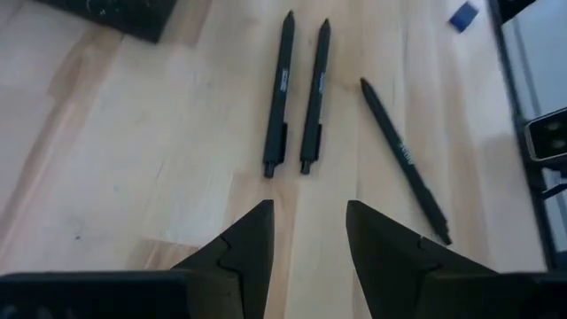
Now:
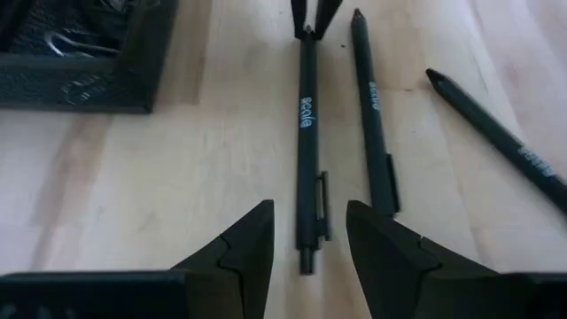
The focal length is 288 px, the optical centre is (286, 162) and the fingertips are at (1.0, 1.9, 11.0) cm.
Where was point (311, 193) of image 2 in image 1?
[279, 132]
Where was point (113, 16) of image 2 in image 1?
out of view
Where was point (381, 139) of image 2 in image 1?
[318, 114]
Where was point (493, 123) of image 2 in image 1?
[390, 124]
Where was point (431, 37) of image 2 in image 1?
[372, 58]
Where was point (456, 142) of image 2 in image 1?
[364, 130]
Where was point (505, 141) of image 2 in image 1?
[394, 137]
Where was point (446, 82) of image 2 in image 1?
[371, 91]
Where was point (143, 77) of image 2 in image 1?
[160, 7]
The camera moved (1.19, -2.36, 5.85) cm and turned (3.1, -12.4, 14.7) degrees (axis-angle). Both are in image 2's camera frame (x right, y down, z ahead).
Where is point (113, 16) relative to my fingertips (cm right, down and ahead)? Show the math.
Match in image 1: out of view, so can't triangulate
Depth by eye ≈ 15.2 cm
Right of the camera = (x - centre x) · depth / focal length = (113 - 286) · 15.2 / 288 = -9.1 cm
Down from the camera = (y - centre y) · depth / focal length = (16 - 162) · 15.2 / 288 = -7.7 cm
Offset = (right, down, depth) - fingertips = (-9.1, -7.7, 15.2) - (1.0, 1.9, 11.0) = (-10.1, -9.6, 4.2) cm
Between the fingers? no
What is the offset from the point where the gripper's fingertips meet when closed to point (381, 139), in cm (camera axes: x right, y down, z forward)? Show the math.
Match in image 1: (318, 114)
Lens distortion: small
With the camera's turn undone = (318, 114) rotated by (-3.1, 12.4, -14.7) degrees = (370, 113)
Disparity in y = 113 - 139 = -26 px
Pixels from centre = 113 - 162 = -49 px
Depth = (focal length · move down - pixels from centre · move ahead) / disparity = (288 · (-2.36) - (-49) · 5.85) / (-26) = (-679.68 - (-286.65)) / (-26) = -393.03 / (-26) = 15.1 cm
Right of the camera = (x - centre x) · depth / focal length = (381 - 286) · 15.1 / 288 = 5.0 cm
Down from the camera = (y - centre y) · depth / focal length = (139 - 162) · 15.1 / 288 = -1.2 cm
Offset = (right, down, depth) - fingertips = (5.0, -1.2, 15.1) - (1.0, 1.9, 11.0) = (4.0, -3.1, 4.1) cm
Between the fingers? no
